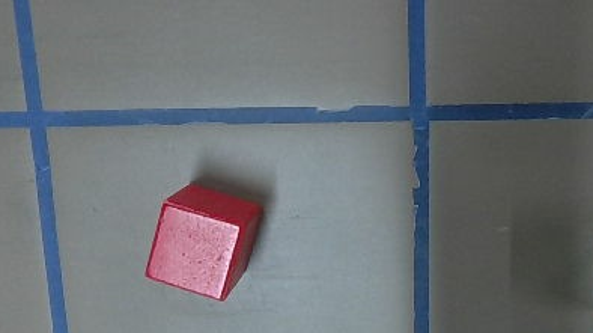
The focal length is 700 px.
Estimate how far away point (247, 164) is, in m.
0.438
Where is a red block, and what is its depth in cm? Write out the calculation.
Location: (206, 231)
Opposite edges: (187, 290), (218, 192)
Size in the image = √((218 − 187)² + (290 − 192)²) = 103 px
Real size ≈ 6.4 cm
Distance = focal length × real size / size in the image = 700 × 6.4 / 103 = 43.5 cm
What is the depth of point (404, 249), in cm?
44.5
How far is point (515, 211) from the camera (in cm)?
43.7
